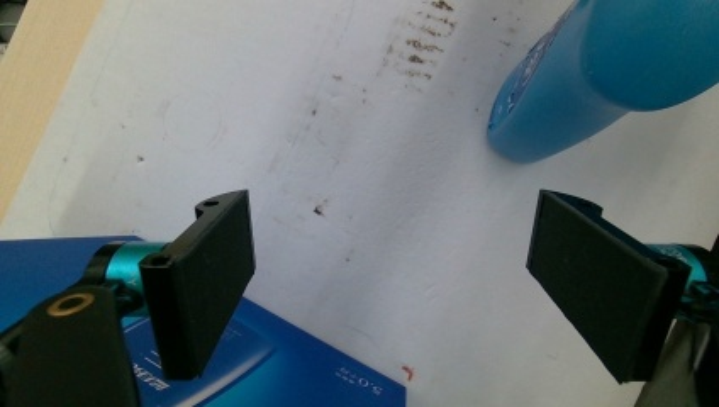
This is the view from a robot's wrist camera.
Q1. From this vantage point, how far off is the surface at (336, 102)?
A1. 28.3 centimeters.

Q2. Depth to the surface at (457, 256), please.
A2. 26.9 centimeters.

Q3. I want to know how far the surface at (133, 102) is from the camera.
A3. 30.4 centimeters.

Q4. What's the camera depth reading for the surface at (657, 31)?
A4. 10.8 centimeters.

